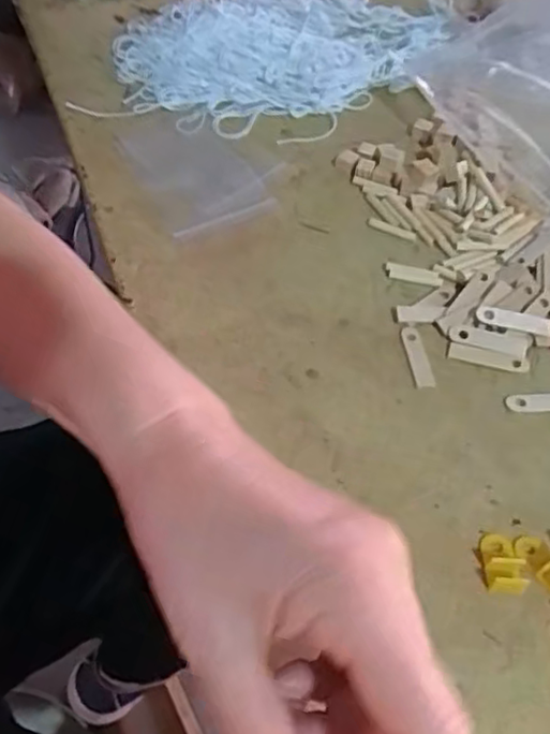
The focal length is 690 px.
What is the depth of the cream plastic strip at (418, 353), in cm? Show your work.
Endpoints: (407, 325), (427, 388)
Physical size ~ 3.4 cm
Size in pixels = sqrt((427 - 407)**2 + (388 - 325)**2) = 66 px
Distance = focal length * physical size / size in pixels = 690 * 3.4 / 66 = 35.5 cm
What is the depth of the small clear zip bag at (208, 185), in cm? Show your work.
Endpoints: (128, 164), (278, 164)
Physical size ~ 9.9 cm
Size in pixels = 278 - 128 = 150 px
Distance = focal length * physical size / size in pixels = 690 * 9.9 / 150 = 45.5 cm
